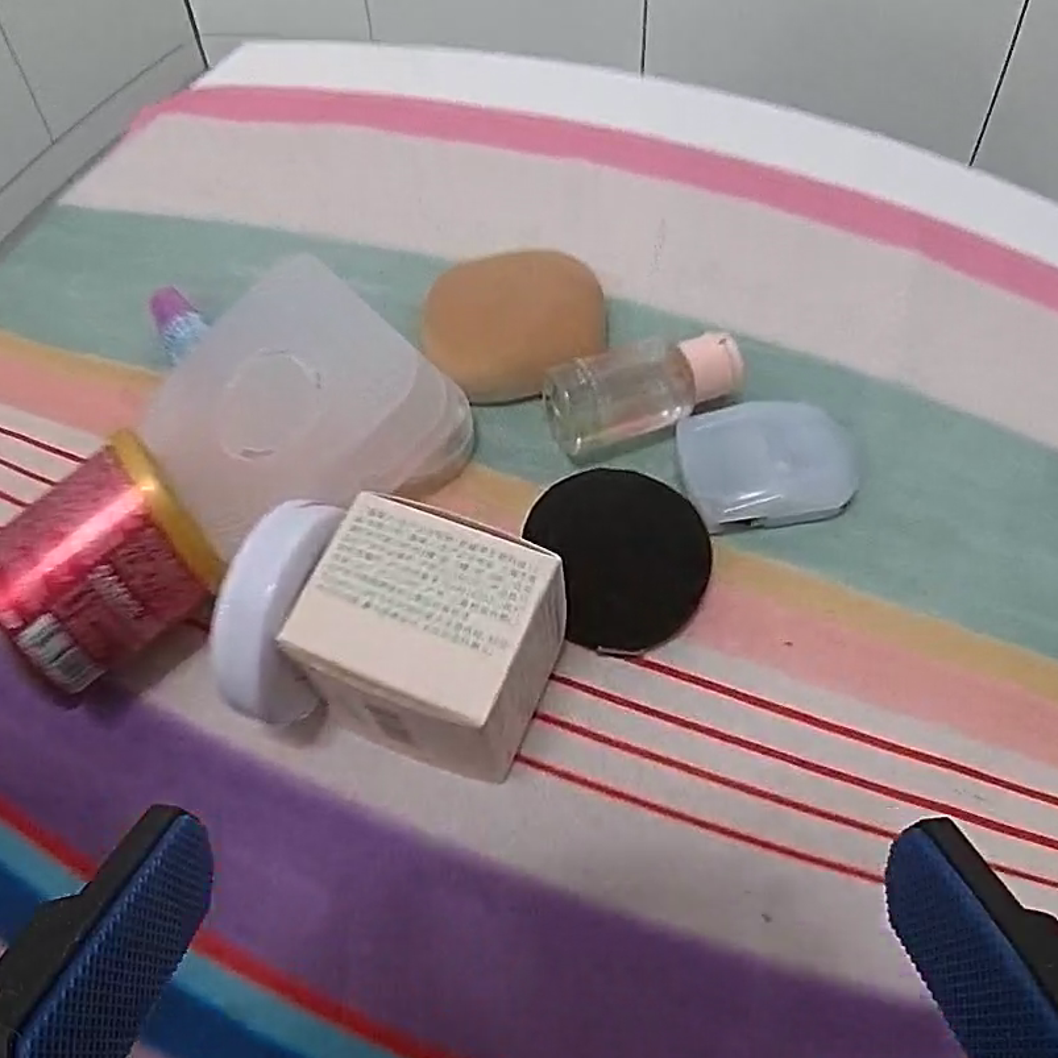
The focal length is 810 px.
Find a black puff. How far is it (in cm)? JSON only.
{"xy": [618, 559], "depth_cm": 22.5}
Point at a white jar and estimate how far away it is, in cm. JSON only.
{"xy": [265, 613], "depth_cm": 17.0}
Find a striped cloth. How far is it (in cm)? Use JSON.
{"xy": [672, 876], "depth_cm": 19.3}
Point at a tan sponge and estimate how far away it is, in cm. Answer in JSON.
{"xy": [515, 320], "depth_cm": 25.5}
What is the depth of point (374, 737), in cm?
20.4
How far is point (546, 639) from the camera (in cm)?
19.3
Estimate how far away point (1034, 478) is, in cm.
24.4
